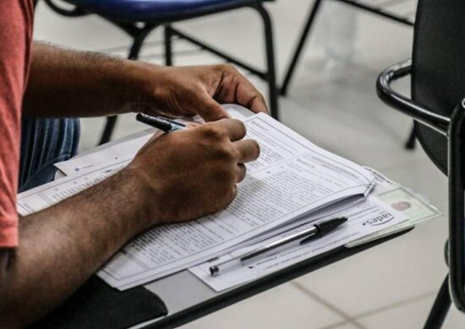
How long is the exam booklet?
0.32 metres.

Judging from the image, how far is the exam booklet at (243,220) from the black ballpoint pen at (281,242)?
0.05 metres.

